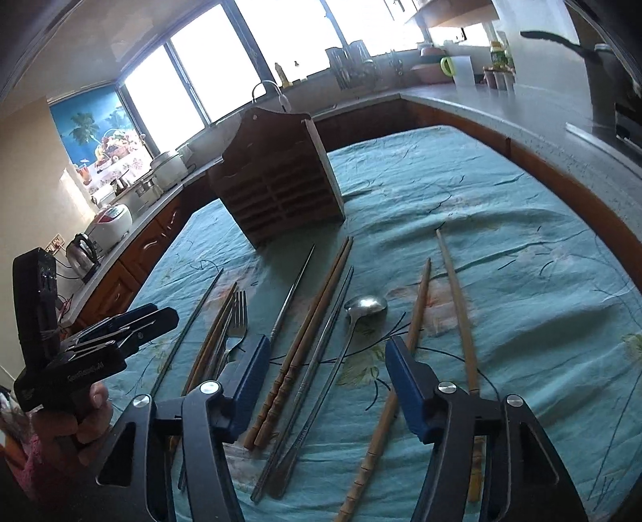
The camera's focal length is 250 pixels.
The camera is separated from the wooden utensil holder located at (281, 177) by 27.8 centimetres.
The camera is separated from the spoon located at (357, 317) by 18.4 centimetres.
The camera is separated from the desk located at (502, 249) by 18.3 centimetres.
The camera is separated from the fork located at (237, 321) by 24.8 centimetres.
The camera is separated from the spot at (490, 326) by 14.3 centimetres.
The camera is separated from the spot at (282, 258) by 30.3 centimetres.
